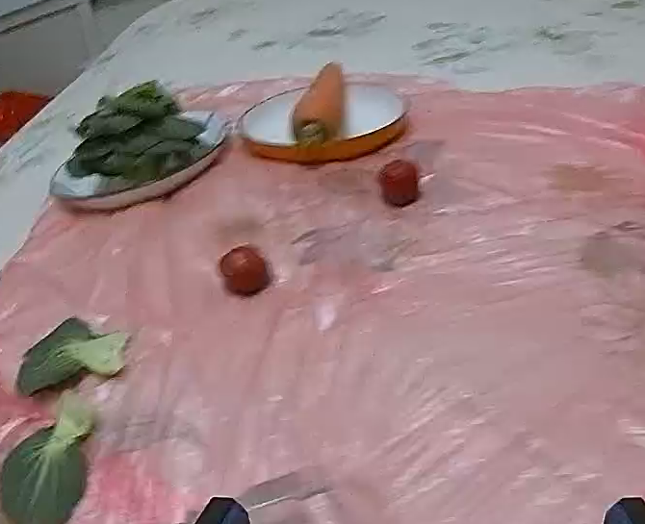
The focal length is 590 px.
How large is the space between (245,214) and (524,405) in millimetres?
271

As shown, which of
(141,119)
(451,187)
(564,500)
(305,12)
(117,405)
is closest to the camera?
(564,500)

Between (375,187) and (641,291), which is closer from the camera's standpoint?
(641,291)

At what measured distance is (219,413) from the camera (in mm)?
311

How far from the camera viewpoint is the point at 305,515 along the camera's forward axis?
24.6cm

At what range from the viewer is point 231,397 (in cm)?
31.9

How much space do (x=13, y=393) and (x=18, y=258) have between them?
0.165m

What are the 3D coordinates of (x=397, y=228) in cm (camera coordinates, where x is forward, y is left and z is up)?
(43.4, -5.4, 2.5)

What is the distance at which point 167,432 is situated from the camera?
305mm

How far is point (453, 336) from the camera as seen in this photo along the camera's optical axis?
12.93 inches

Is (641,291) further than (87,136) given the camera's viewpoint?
No

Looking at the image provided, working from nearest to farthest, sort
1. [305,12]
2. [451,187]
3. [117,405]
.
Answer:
1. [117,405]
2. [451,187]
3. [305,12]

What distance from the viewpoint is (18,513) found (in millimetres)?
269

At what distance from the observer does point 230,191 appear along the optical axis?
1.650 feet

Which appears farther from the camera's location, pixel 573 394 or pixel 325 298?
pixel 325 298

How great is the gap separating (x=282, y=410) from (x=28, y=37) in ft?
7.086

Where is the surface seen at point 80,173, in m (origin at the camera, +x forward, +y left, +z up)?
(0.523, 0.229, 0.088)

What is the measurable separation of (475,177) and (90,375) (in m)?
0.334

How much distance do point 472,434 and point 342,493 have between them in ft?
0.227

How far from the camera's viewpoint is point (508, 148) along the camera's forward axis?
0.518 metres

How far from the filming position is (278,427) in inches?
11.74

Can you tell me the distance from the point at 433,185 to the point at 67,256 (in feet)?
1.001

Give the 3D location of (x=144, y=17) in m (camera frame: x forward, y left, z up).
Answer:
(1.321, 0.447, 0.603)
